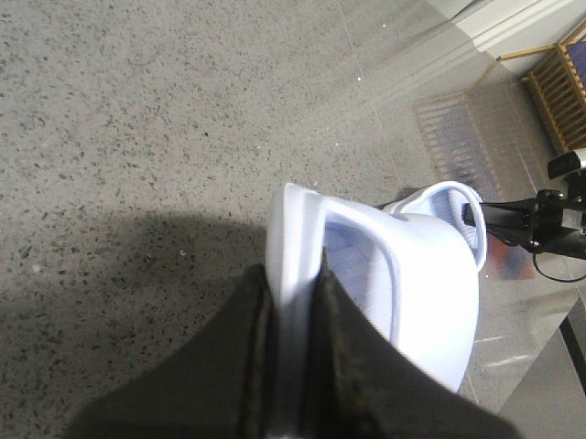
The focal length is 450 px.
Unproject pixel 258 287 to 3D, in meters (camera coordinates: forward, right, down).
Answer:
(0.110, -0.009, 0.022)

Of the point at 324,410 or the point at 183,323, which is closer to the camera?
the point at 324,410

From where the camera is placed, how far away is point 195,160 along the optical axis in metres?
0.270

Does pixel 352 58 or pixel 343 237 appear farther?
pixel 352 58

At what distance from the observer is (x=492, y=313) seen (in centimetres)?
54.1

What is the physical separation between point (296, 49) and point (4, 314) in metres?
0.325

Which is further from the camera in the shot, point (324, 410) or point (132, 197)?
point (132, 197)

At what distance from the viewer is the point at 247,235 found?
0.917ft

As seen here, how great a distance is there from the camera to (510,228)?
1.702ft

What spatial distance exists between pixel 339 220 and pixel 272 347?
6.0 cm

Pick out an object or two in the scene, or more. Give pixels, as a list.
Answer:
- wooden rack (560, 82)

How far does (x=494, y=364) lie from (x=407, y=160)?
0.242 metres

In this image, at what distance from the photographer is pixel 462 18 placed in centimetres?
92.9

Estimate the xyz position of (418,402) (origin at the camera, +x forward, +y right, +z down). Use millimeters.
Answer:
(64, 18, 29)

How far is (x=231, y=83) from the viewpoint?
0.324 meters

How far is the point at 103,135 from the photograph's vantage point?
0.229 meters

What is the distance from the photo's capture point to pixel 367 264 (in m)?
0.171

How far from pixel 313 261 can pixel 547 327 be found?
0.706 m
